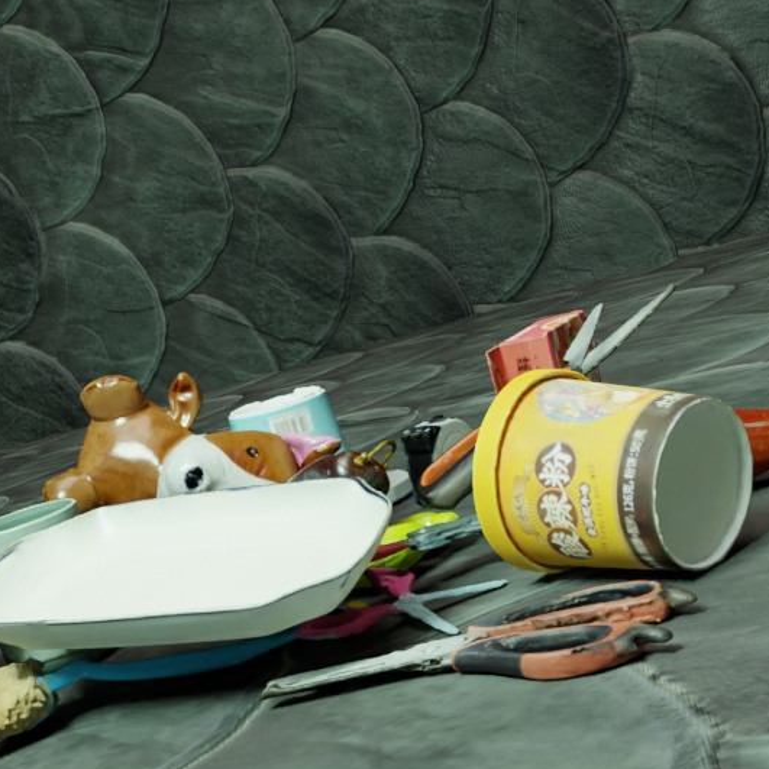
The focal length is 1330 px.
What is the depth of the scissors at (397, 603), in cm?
78.0
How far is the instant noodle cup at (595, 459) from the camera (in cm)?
73.6
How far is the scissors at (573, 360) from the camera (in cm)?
89.0
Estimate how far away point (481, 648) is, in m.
0.65
